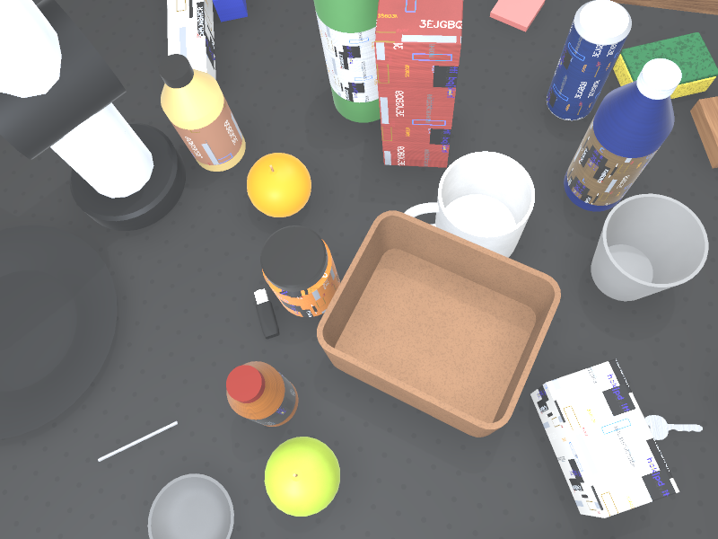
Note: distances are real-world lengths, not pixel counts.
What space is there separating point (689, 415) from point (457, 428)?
220 millimetres

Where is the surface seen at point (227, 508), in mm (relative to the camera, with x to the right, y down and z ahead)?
(-123, 224, 566)

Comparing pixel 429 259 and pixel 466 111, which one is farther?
pixel 466 111

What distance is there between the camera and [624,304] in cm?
61.4

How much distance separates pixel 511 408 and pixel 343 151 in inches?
13.80

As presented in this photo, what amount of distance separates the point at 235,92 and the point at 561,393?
0.508m

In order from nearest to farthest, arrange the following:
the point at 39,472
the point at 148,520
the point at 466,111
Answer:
the point at 148,520 → the point at 39,472 → the point at 466,111

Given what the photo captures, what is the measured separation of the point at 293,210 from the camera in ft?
2.115

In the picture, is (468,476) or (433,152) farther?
(433,152)

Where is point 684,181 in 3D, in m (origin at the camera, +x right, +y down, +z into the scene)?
(0.352, -0.095, 0.653)

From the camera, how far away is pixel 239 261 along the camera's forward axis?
2.176 ft

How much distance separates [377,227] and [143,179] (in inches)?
10.76

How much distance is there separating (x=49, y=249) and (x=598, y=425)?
1.939 ft

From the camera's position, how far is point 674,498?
551mm

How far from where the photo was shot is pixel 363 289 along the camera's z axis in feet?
2.081

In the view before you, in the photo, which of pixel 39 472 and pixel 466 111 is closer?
pixel 39 472

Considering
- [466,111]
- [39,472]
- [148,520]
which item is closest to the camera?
[148,520]

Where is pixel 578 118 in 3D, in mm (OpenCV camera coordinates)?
(247, -170, 681)

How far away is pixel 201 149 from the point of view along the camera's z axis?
25.88 inches

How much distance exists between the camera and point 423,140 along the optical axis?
2.073 ft

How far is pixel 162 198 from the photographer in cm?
66.2

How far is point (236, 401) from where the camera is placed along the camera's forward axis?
1.684 feet

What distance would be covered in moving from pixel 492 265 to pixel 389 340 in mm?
130
